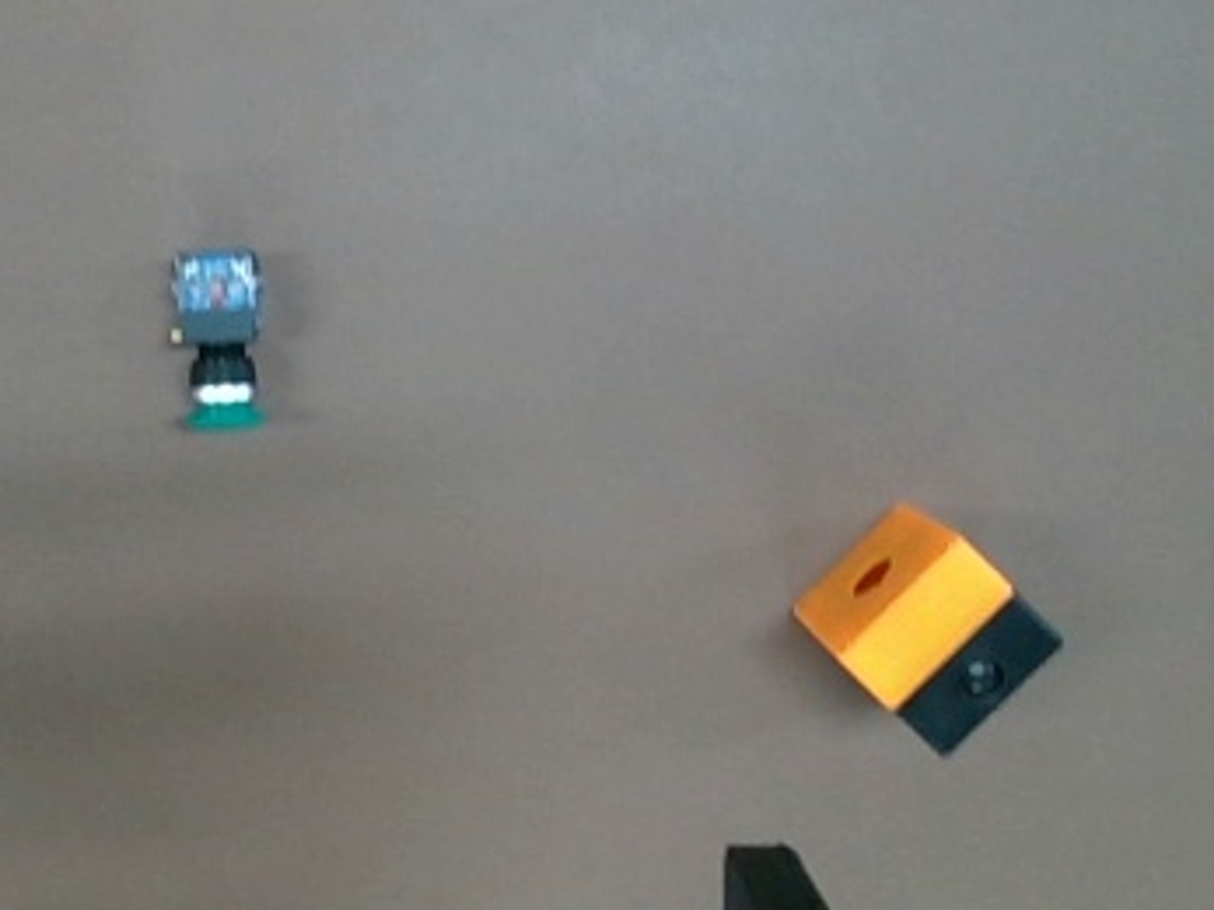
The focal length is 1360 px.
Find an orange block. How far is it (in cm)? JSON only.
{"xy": [911, 593], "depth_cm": 55.7}
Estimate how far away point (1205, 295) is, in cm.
61.4
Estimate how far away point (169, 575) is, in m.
0.634
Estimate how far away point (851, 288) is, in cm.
61.5
